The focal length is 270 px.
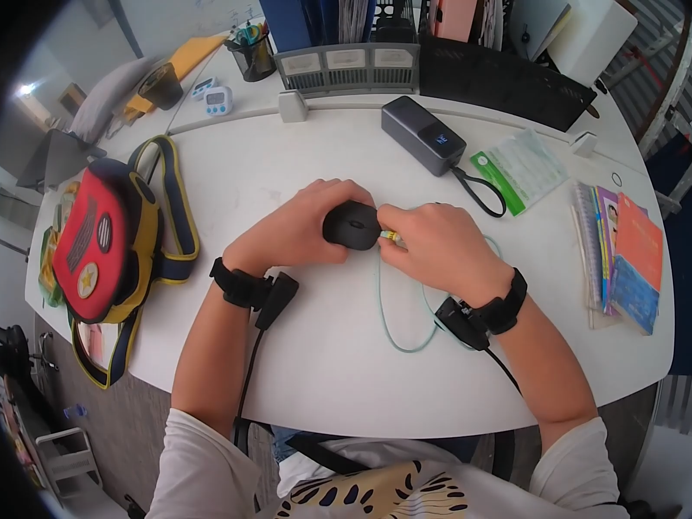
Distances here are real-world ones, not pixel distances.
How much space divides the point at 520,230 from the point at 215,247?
44.9cm

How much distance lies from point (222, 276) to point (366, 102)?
36.7cm

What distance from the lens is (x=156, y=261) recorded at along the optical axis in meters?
0.35

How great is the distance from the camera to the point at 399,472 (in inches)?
10.59

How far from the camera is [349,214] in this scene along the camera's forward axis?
306 mm

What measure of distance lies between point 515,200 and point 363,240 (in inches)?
9.52

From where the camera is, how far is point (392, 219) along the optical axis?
260 mm

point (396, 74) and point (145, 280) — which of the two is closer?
point (145, 280)

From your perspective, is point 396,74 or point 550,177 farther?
point 396,74

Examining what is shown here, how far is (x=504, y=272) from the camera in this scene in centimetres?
22.0

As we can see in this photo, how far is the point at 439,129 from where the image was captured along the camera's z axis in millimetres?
324

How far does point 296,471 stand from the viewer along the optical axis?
0.37 m

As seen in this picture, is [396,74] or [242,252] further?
[396,74]

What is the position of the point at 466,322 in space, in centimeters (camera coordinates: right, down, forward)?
(12.5, 6.6, 25.3)

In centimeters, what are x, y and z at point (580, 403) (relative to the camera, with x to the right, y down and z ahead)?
(27.5, 17.4, 18.6)

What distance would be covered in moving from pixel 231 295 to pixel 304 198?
0.13 meters

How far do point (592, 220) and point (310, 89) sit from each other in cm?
53.6

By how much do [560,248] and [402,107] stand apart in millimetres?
325

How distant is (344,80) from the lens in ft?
1.27

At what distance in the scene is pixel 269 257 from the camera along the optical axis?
0.27 metres

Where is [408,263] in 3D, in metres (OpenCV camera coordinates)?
(0.062, 0.004, 0.260)

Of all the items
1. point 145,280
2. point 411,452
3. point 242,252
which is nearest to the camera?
point 242,252

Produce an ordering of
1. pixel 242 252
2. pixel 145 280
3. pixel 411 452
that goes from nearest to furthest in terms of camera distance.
pixel 242 252 < pixel 145 280 < pixel 411 452
